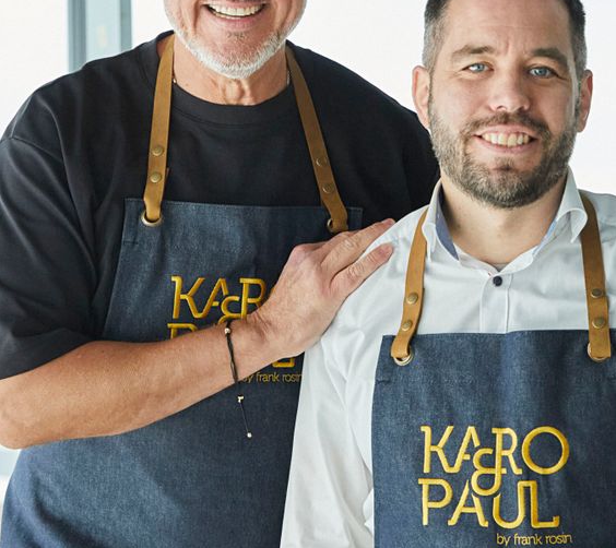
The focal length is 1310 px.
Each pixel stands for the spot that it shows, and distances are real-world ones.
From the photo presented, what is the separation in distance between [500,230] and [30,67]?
2.18 meters

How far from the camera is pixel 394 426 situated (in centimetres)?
160

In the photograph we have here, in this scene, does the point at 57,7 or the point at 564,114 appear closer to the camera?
the point at 564,114

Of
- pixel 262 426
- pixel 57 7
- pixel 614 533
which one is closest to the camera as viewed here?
pixel 614 533

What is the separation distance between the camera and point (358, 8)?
4.28 meters

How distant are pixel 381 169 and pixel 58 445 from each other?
647 mm

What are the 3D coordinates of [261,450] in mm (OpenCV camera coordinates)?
(-65, 249, 1850)

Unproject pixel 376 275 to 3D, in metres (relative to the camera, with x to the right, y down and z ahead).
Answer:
(0.09, 0.00, 1.74)

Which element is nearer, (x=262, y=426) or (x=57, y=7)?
(x=262, y=426)

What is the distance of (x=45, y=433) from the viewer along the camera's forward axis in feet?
5.87

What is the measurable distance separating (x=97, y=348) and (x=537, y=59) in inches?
27.4

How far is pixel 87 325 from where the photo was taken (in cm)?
186

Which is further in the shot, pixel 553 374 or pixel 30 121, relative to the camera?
pixel 30 121

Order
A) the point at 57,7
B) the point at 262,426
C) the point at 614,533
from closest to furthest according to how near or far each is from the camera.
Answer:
1. the point at 614,533
2. the point at 262,426
3. the point at 57,7

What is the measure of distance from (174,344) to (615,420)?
59 centimetres

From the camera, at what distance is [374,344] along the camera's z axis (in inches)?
65.9

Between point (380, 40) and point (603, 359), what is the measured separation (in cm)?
293

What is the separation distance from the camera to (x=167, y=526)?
6.00 feet

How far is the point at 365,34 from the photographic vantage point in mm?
4294

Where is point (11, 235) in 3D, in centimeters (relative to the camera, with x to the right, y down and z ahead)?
(-41, -5, 181)

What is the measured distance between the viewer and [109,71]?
1.99 m

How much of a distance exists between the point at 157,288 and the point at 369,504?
0.44 meters

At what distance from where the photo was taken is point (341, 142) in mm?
2014
